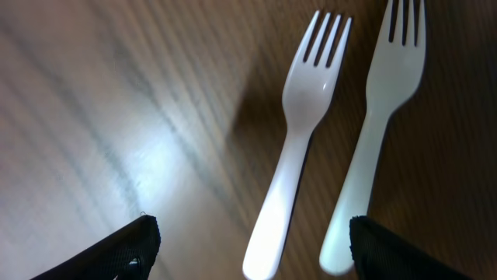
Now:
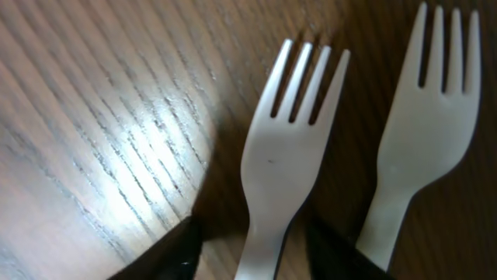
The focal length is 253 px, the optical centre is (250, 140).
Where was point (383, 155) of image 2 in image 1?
[371, 86]
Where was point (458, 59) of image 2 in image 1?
[412, 25]
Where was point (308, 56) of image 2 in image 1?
[328, 21]
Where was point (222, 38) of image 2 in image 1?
[275, 13]
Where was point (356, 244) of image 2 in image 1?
[355, 150]
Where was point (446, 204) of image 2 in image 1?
[412, 121]
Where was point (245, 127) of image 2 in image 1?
[287, 68]
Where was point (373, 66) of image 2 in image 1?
[364, 30]
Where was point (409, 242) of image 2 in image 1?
[390, 149]
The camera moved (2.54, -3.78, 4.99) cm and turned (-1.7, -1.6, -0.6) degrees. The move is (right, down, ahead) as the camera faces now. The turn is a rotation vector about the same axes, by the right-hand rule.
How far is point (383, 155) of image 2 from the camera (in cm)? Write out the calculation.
Match in image 1: (371, 86)
Lens distortion: small
Without the rotation = (371, 86) rotated by (1.7, 1.6, 0.6) degrees = (381, 79)
Shift in y = 79 - 155 = -76 px
Pixels from centre = 79 - 140 = -61 px
Depth = (focal length * move down - pixels from centre * move ahead) / shift = (253 * (-3.78) - (-61) * 4.99) / (-76) = (-956.34 - (-304.39)) / (-76) = -651.95 / (-76) = 8.6 cm
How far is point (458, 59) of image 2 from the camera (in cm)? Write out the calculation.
Match in image 1: (412, 25)
Lens distortion: small
Without the rotation = (412, 25) rotated by (1.7, 1.6, 0.6) degrees = (426, 15)
Shift in y = 15 - 59 = -44 px
Pixels from centre = 15 - 140 = -125 px
Depth = (focal length * move down - pixels from centre * move ahead) / shift = (253 * (-3.78) - (-125) * 4.99) / (-44) = (-956.34 - (-623.75)) / (-44) = -332.59 / (-44) = 7.6 cm
